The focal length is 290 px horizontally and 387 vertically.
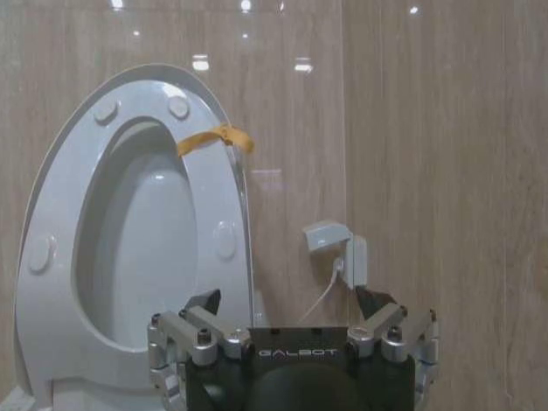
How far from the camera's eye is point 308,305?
777 mm

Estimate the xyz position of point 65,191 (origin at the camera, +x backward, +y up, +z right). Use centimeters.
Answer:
(-47.0, 1.8, -34.3)

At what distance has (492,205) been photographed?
0.344m

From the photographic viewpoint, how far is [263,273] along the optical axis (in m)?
0.787

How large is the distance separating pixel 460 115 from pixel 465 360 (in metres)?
0.267

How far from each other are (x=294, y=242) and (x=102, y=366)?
1.628 feet

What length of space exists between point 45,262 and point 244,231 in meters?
0.305

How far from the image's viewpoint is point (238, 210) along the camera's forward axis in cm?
46.8

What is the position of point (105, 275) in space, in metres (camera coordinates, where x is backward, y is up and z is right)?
(-0.494, -0.091, -0.293)

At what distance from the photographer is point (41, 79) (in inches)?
30.64

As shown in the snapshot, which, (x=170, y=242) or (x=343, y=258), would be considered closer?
(x=170, y=242)

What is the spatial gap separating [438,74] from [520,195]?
7.73 inches

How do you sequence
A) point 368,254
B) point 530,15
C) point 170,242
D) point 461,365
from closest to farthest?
1. point 530,15
2. point 461,365
3. point 170,242
4. point 368,254

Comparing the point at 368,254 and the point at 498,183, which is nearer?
the point at 498,183

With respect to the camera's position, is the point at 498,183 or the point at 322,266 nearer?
the point at 498,183

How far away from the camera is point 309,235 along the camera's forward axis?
2.389 feet

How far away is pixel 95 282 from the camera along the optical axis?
1.565ft

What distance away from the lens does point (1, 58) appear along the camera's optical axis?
0.768m

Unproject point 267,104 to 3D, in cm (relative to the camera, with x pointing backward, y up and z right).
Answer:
(-81.1, 21.7, -1.6)

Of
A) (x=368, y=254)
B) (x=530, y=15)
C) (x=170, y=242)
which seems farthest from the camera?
(x=368, y=254)

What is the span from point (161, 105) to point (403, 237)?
0.503 meters

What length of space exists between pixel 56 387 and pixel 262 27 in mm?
775

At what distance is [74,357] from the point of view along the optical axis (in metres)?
0.419
